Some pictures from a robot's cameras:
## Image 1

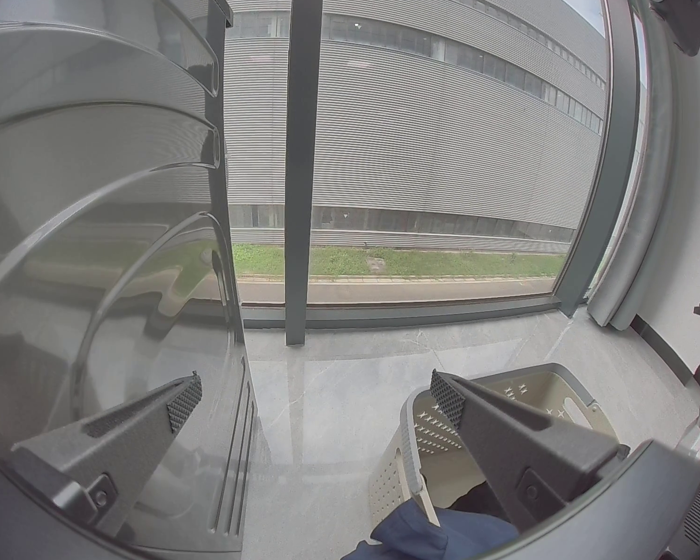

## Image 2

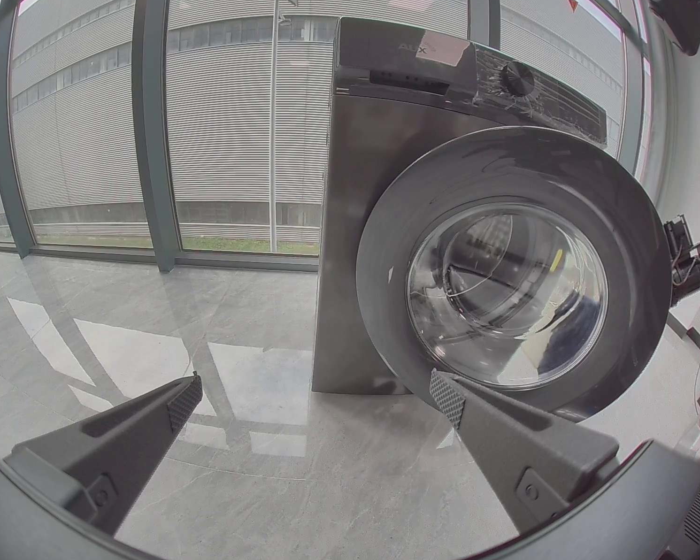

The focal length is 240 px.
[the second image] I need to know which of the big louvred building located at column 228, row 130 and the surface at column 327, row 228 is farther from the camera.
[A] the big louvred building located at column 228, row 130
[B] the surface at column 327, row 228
A
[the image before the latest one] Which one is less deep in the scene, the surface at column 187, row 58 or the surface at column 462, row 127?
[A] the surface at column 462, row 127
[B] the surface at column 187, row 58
B
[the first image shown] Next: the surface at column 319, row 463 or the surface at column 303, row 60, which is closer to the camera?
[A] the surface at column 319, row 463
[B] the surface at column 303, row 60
B
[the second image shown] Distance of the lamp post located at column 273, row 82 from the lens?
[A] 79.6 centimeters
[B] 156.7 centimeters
A
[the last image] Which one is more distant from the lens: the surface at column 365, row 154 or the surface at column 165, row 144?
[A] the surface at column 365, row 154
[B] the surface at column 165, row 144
B
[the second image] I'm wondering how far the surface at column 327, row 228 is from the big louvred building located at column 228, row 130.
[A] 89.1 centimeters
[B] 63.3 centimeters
A
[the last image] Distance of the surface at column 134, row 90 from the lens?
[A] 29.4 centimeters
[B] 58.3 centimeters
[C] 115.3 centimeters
B
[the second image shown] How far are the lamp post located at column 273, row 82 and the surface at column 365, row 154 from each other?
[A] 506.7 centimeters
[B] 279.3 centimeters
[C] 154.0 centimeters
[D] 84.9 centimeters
D
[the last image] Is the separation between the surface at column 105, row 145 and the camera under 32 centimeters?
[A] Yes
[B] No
B
